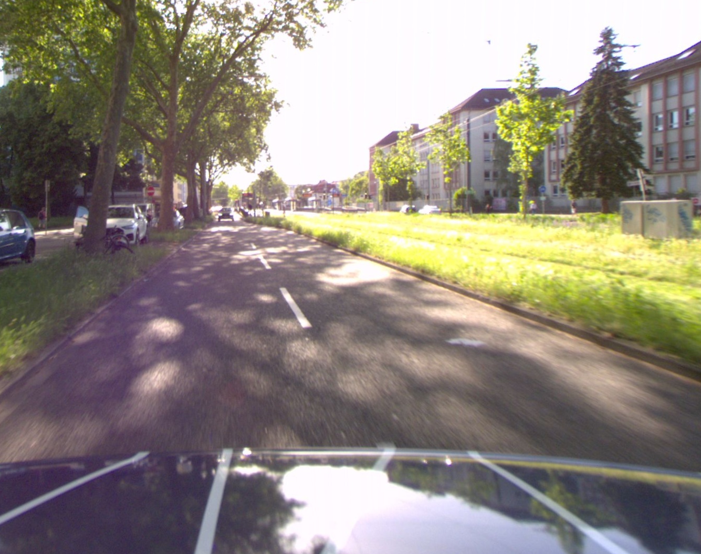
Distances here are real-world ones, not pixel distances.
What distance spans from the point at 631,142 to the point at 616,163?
2935 millimetres

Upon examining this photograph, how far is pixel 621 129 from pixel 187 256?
4801 cm

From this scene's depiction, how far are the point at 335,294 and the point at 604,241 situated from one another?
37.8 feet

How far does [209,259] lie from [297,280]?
5177mm

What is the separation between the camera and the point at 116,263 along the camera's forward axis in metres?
9.76

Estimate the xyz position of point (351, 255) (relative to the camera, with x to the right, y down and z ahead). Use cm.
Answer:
(-18, -65, 1536)

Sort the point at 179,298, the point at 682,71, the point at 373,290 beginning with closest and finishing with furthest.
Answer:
1. the point at 179,298
2. the point at 373,290
3. the point at 682,71

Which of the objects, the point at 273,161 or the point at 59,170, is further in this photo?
the point at 273,161

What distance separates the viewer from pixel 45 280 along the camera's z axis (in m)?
7.90

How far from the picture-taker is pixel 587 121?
2088 inches

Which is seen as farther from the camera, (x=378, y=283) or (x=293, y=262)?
(x=293, y=262)

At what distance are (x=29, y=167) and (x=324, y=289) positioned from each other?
38.1 m

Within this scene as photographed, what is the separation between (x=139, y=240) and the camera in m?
16.0

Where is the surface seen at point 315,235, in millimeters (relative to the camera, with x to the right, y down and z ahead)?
(-1873, -1912, 22464)

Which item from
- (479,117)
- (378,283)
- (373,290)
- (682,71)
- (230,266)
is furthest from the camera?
(479,117)

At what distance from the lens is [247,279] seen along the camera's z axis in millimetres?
10737

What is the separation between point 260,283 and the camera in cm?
1015

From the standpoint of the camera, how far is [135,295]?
8549 mm

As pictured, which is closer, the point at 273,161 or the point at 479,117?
the point at 273,161

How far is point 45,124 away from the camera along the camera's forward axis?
1359 inches

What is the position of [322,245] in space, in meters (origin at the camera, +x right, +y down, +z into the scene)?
(-1.34, -1.24, 19.32)

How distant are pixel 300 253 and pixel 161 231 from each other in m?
10.0

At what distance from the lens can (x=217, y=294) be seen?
8.94 meters
